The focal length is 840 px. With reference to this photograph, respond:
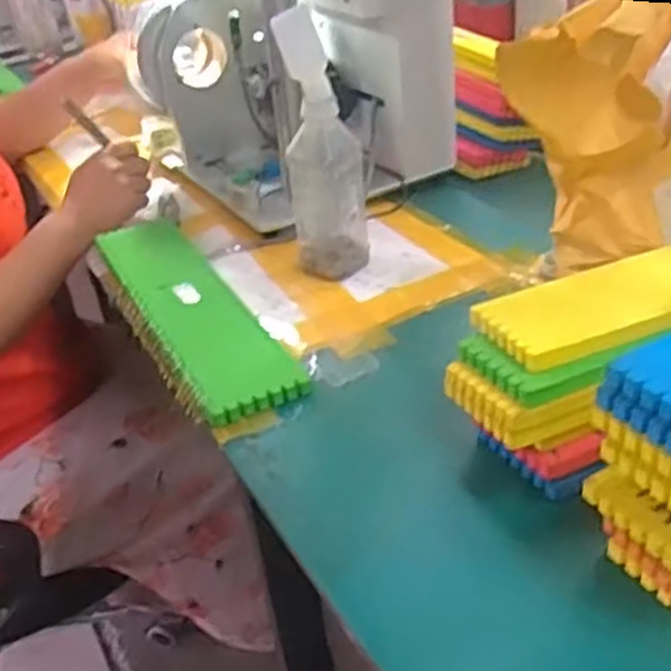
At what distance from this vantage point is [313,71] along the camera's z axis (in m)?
0.693

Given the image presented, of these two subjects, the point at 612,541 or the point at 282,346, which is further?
the point at 282,346

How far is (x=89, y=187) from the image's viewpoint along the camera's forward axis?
0.879 m

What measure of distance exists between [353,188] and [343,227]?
1.52 inches

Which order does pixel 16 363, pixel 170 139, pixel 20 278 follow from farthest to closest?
pixel 170 139 > pixel 16 363 > pixel 20 278

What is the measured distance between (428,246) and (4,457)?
522mm

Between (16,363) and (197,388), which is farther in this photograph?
(16,363)

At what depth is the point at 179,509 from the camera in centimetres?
97.3

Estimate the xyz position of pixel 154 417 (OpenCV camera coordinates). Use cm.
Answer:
(-21.3, 9.6, 98.7)

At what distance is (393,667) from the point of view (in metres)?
0.429

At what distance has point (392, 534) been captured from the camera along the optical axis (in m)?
0.504

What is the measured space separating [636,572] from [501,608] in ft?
0.249

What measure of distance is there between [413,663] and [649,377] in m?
0.186

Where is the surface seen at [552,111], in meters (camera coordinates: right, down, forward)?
(0.145, -0.149, 0.571)

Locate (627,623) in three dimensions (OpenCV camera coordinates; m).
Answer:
(0.151, 0.149, 0.437)

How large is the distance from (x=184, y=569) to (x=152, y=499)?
0.383 ft

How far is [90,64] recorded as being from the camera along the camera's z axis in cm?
112.8

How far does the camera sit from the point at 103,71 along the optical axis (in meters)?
1.133

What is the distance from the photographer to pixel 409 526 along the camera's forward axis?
508 millimetres

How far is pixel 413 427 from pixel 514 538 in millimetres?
118

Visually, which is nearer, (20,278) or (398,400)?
(398,400)

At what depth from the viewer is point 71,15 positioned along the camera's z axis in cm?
160.6

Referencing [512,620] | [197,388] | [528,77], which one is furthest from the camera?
[197,388]
